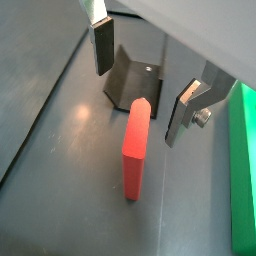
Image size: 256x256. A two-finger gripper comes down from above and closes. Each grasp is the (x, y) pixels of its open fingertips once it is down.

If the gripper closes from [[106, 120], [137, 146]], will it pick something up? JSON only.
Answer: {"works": false, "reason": "finger_hits_object"}

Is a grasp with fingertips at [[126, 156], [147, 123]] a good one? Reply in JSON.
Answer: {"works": false, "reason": "too_narrow"}

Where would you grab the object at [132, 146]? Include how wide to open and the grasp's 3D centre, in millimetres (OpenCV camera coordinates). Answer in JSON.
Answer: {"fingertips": [[119, 139], [154, 148]], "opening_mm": 46, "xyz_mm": [15, 14, 200]}

